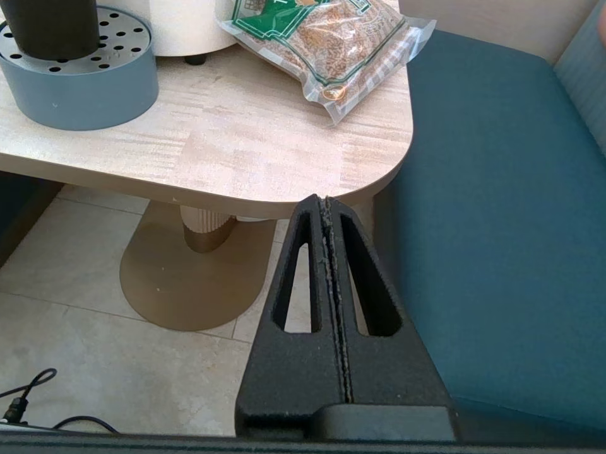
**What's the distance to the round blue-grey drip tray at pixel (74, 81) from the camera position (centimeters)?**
Approx. 29.4 cm

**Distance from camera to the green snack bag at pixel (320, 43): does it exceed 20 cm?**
Yep

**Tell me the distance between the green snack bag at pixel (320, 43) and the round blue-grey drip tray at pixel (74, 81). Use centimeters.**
Approx. 21.5 cm

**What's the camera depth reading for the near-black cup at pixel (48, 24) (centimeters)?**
Approx. 28.2 cm

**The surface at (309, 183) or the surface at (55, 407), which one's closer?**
The surface at (309, 183)

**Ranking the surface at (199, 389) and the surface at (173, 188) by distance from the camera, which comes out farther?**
The surface at (199, 389)

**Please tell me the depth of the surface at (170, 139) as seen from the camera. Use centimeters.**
Approx. 33.4 cm

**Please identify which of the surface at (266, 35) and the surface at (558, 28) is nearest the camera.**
The surface at (266, 35)

